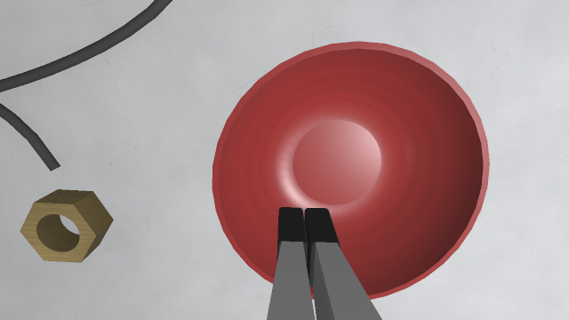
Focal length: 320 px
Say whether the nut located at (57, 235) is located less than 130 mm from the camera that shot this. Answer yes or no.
no
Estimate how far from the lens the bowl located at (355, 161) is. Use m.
about 0.193 m
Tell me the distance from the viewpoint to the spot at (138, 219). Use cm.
about 20.7 cm
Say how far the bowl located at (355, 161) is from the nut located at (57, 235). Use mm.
about 192 mm
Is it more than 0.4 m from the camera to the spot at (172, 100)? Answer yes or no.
no
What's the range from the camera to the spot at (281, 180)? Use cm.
about 19.5 cm
